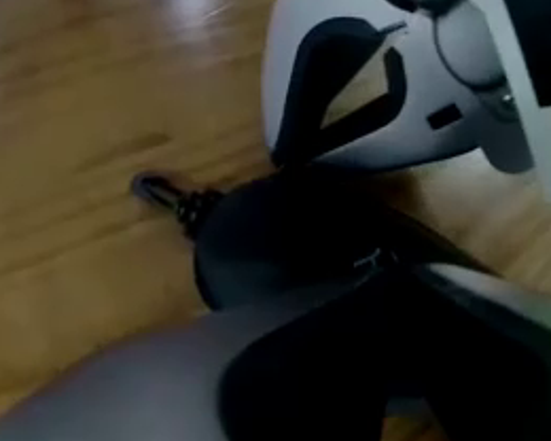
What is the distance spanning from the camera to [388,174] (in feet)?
0.589

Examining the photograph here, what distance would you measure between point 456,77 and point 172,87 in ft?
0.566

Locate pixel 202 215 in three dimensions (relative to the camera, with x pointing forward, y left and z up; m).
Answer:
(0.161, 0.034, 0.002)

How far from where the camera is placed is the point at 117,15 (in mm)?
217

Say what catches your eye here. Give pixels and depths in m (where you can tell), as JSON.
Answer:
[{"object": "dark glasses case", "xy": [278, 232]}, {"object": "small clip", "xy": [162, 196], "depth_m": 0.174}]

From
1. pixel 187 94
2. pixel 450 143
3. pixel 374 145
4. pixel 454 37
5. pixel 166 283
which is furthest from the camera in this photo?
pixel 187 94

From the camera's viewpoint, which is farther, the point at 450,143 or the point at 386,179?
the point at 386,179

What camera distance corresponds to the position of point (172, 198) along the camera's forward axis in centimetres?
17.2

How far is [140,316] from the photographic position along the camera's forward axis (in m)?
0.160

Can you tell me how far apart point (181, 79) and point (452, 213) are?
189 millimetres

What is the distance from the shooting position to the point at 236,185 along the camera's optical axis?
0.178m

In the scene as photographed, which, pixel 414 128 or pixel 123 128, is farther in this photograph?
pixel 123 128

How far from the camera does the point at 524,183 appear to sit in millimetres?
176

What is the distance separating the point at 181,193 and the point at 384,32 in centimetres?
12.6

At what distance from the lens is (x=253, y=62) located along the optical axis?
204mm

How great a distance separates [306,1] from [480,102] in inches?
3.10

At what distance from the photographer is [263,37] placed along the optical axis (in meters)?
0.211

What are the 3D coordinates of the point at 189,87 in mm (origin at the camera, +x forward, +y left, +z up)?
(197, 58, 79)
